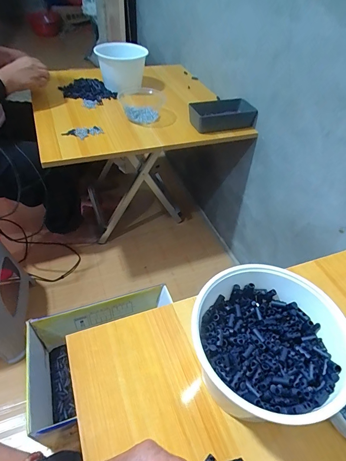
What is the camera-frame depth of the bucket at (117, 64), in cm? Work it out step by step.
Edges: (93, 52), (148, 52)
Actual size across the view ~ 18.2 cm
Size in the image = 148 - 93 = 55 px
Focal length ~ 300 px
Depth = focal length * actual size / size in the image = 300 * 18.2 / 55 = 99.3 cm
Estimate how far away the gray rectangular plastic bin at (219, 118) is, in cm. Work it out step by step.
Edges: (189, 119), (257, 110)
Actual size across the view ~ 19.8 cm
Size in the image = sqrt((257 - 189)**2 + (119 - 110)**2) = 69 px
Depth = focal length * actual size / size in the image = 300 * 19.8 / 69 = 86.1 cm
